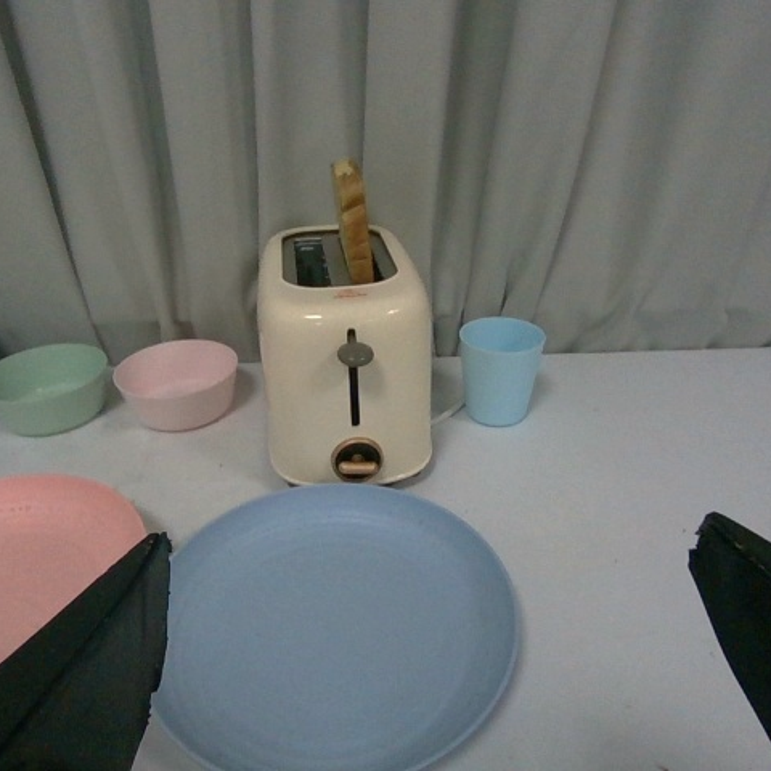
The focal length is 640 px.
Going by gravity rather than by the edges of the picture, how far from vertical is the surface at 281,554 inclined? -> 85°
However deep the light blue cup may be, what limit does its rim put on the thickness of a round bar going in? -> 7.3 centimeters
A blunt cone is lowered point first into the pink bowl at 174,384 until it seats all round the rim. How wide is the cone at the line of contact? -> 11.4 centimeters
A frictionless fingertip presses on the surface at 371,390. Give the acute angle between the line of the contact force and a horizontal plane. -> 2°
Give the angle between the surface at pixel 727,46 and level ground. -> 83°
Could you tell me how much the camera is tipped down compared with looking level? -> 29°
